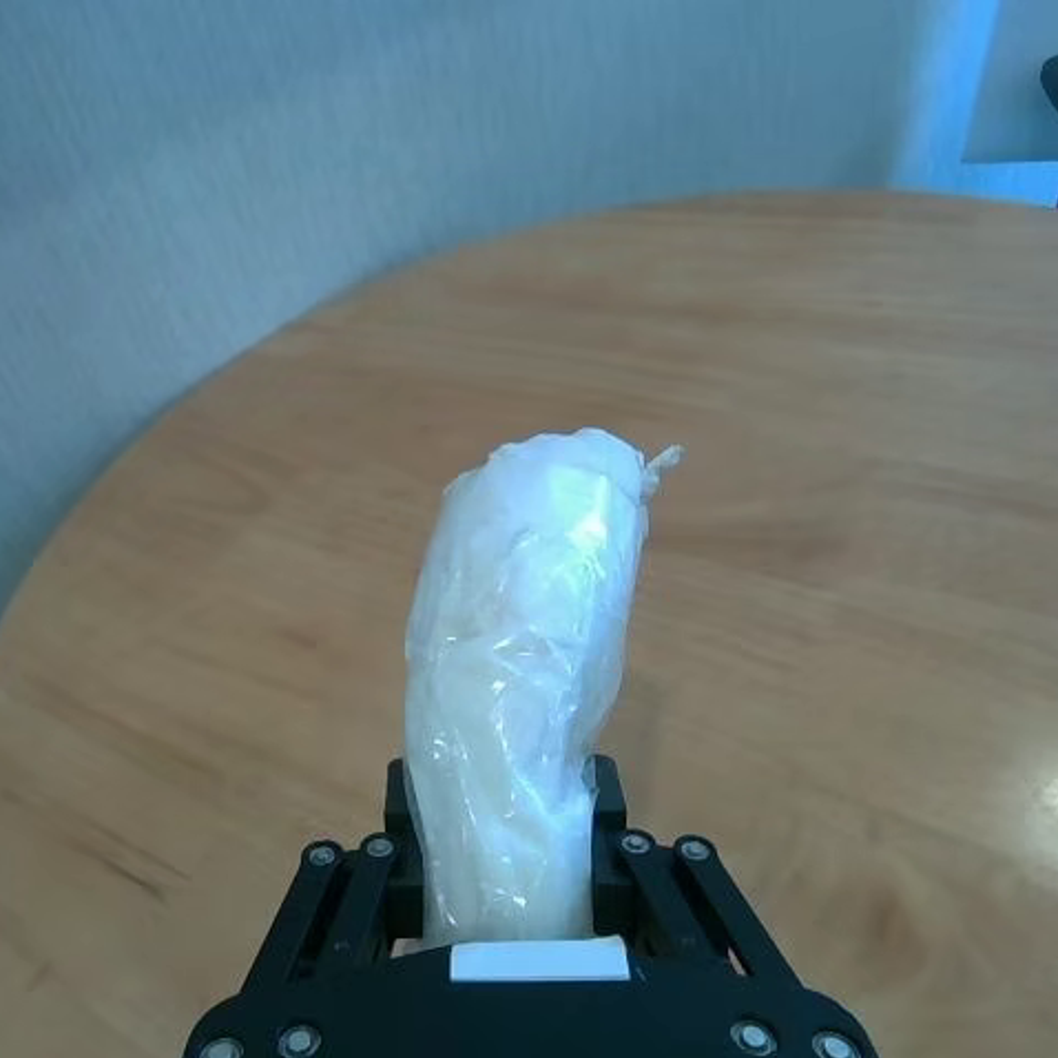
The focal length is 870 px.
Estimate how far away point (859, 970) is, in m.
0.22
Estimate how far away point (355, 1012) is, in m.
0.10
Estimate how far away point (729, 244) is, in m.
0.49
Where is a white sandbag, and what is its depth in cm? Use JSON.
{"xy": [514, 642], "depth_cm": 15.9}
